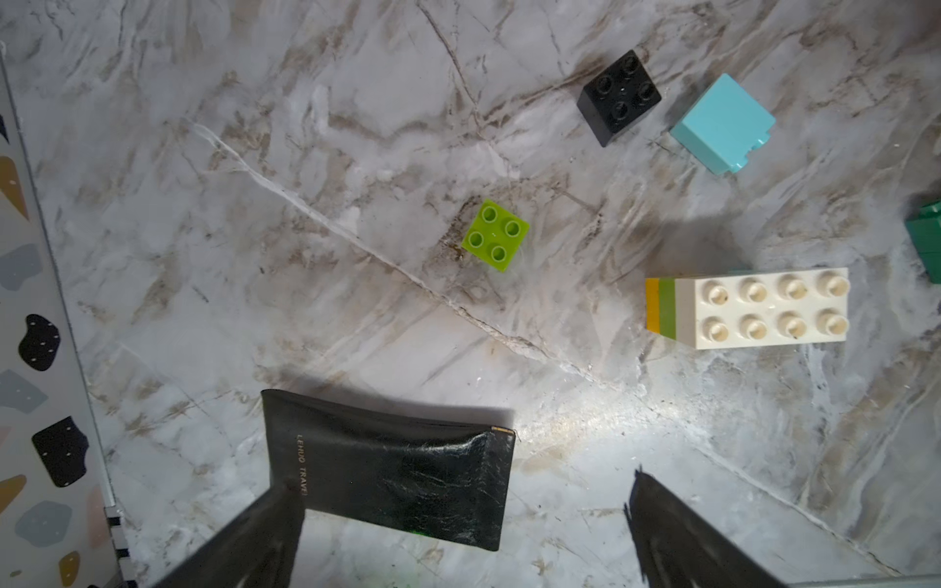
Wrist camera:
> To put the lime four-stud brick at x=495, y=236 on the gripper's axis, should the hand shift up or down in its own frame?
To aim directly at the lime four-stud brick at x=495, y=236, the end effector must shift, in its own frame, up.
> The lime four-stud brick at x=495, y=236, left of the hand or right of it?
Going by the photo, right.
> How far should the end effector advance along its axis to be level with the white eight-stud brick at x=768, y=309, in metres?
About 0.073 m.
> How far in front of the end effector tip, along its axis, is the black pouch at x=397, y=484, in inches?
3.4 in.
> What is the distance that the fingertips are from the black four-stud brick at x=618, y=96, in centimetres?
I estimate 20.4 cm.
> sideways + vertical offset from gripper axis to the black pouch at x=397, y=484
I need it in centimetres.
The sideways and vertical offset from the gripper's axis to the black pouch at x=397, y=484 is 4.6 cm to the left and 11.6 cm down.
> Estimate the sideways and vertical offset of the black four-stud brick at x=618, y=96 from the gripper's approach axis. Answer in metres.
Shift 0.087 m to the right and 0.103 m up.
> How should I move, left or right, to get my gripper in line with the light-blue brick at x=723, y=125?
Hmm, right.
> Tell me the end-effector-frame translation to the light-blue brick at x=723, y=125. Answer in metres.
The TCP reaches the light-blue brick at x=723, y=125 after a tool-frame translation of 0.144 m to the right, 0.089 m up and 0.145 m forward.
